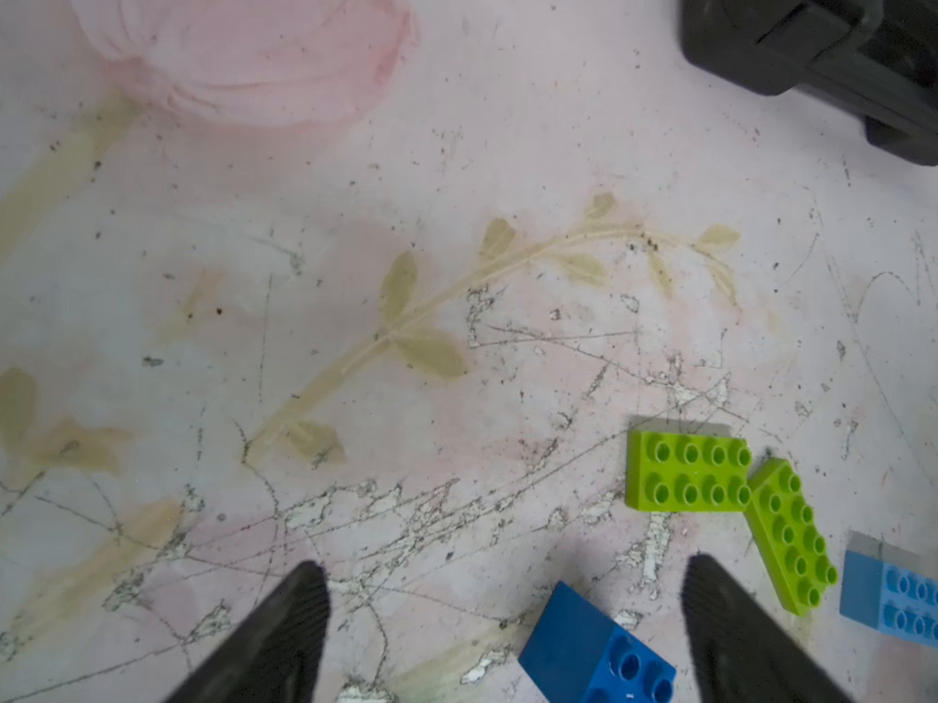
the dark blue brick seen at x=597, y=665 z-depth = 0.15 m
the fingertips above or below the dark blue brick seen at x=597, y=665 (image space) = Above
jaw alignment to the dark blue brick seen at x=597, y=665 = Right: 0.03 m, then down: 0.07 m
